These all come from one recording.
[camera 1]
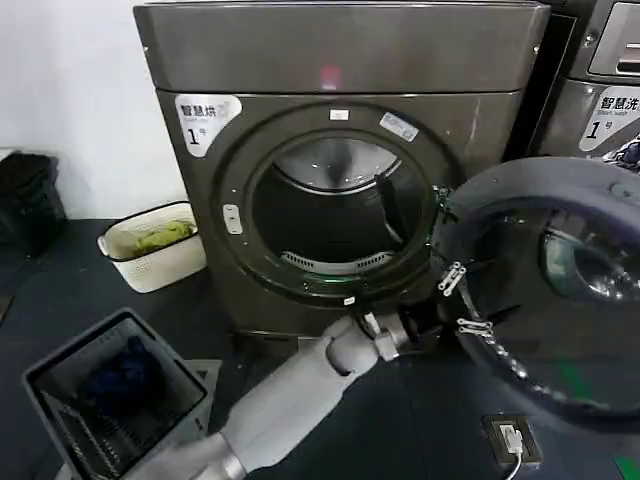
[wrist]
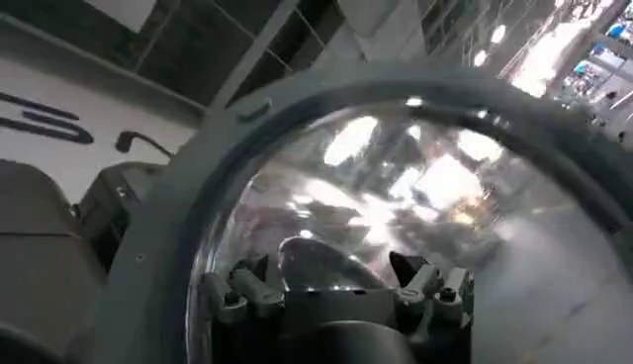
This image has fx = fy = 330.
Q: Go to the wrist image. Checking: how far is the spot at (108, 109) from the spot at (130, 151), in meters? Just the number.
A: 0.54
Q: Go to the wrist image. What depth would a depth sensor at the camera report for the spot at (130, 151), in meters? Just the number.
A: 2.28
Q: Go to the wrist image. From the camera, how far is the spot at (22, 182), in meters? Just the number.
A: 0.41
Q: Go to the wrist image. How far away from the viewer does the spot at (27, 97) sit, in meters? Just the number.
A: 1.94
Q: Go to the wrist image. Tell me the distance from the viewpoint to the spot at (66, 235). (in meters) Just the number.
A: 0.39
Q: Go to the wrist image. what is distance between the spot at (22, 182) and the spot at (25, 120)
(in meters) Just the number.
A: 1.86
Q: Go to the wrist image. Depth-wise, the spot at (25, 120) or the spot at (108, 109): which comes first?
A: spot at (25, 120)
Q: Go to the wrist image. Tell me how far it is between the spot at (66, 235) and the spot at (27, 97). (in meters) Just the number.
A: 2.18
